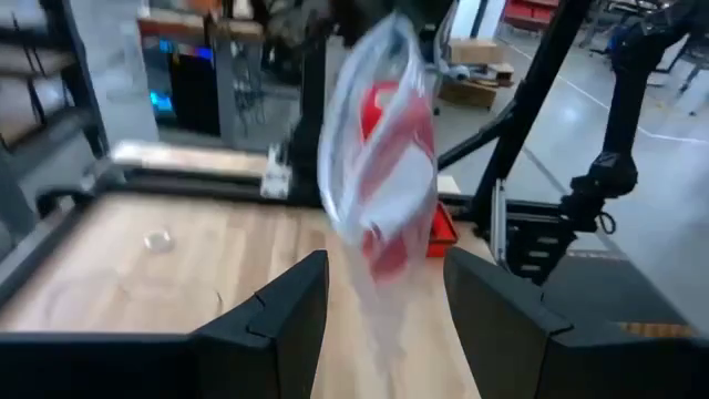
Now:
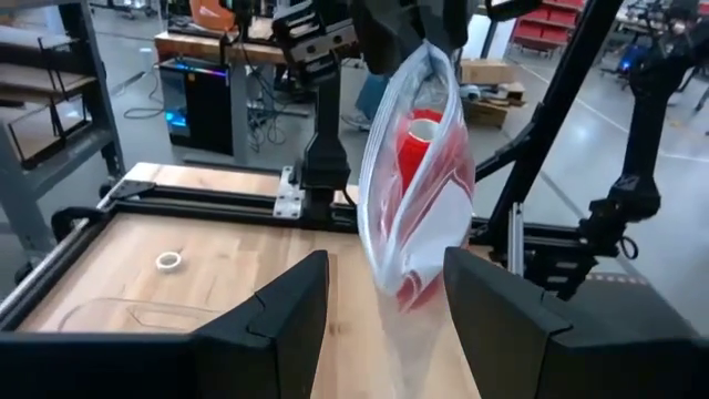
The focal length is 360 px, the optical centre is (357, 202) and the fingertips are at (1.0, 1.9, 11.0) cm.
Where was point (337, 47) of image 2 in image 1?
[313, 21]
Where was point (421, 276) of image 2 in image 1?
[382, 229]
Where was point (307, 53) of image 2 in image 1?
[284, 27]
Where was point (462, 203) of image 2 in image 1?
[423, 164]
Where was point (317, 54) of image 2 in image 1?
[294, 28]
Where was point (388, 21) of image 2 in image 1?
out of view
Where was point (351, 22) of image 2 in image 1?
out of view
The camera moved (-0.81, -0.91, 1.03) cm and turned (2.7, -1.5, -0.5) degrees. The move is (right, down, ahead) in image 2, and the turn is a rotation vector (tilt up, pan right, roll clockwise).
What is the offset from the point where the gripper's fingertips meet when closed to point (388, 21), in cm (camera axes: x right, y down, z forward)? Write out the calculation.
Same point in image 1: out of view, so can't triangulate
Depth: about 21.2 cm
Right of the camera = (x - centre x) * depth / focal length = (388 - 357) * 21.2 / 360 = 1.8 cm
Down from the camera = (y - centre y) * depth / focal length = (21 - 202) * 21.2 / 360 = -10.7 cm
From the fingertips = (right, down, depth) - fingertips = (1.8, -10.7, 21.2) - (1.0, 1.9, 11.0) = (0.8, -12.6, 10.2) cm
Between the fingers? no
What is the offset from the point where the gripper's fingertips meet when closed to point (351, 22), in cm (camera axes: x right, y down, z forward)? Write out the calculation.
Same point in image 1: out of view, so can't triangulate
Depth: about 24.4 cm
Right of the camera = (x - centre x) * depth / focal length = (351 - 357) * 24.4 / 360 = -0.4 cm
Down from the camera = (y - centre y) * depth / focal length = (22 - 202) * 24.4 / 360 = -12.2 cm
From the fingertips = (right, down, depth) - fingertips = (-0.4, -12.2, 24.4) - (1.0, 1.9, 11.0) = (-1.4, -14.1, 13.4) cm
Between the fingers? no
